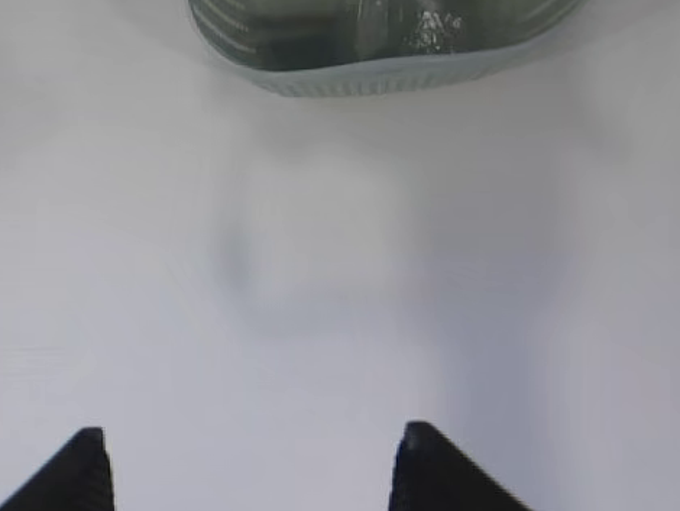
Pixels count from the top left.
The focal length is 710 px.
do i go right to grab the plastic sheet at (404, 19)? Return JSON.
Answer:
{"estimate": true}
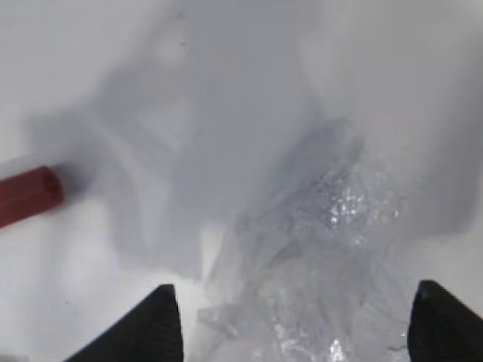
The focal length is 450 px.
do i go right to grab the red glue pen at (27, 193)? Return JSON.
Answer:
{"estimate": false}
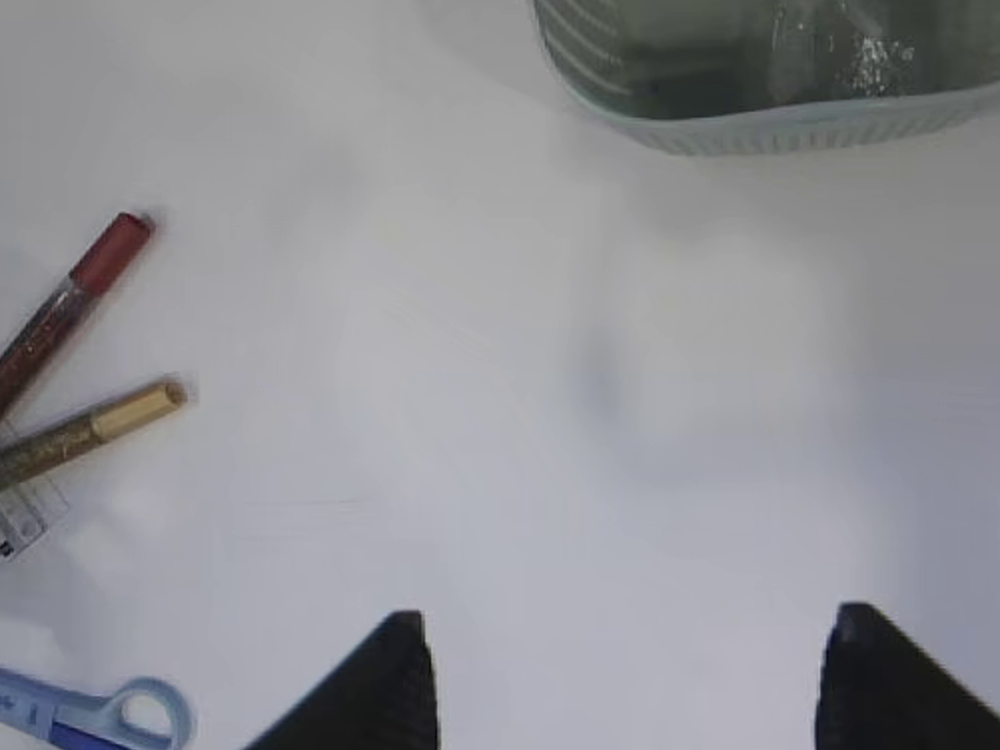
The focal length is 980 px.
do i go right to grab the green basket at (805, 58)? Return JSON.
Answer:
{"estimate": true}
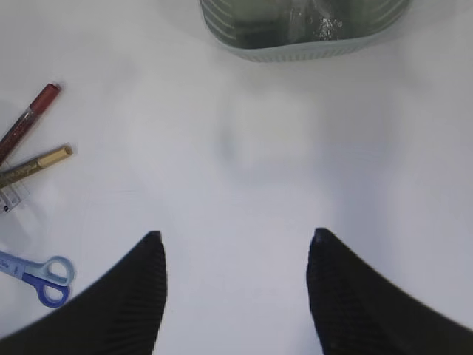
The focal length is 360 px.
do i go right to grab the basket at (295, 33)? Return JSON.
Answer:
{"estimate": true}
